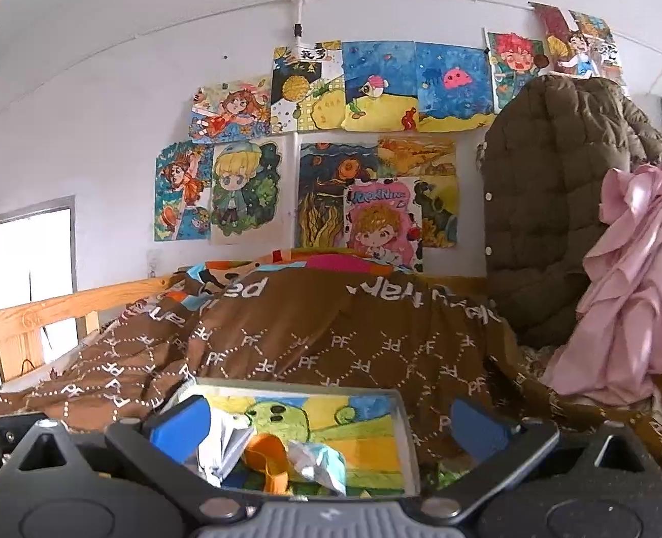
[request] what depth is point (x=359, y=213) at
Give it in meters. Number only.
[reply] 1.208
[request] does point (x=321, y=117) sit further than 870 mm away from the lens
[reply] yes
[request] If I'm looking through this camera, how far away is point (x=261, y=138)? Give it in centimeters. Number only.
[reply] 125.3
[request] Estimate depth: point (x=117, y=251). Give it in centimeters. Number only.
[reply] 136.9
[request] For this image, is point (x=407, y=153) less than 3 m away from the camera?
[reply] yes
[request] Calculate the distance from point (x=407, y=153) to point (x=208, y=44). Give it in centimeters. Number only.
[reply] 91.3
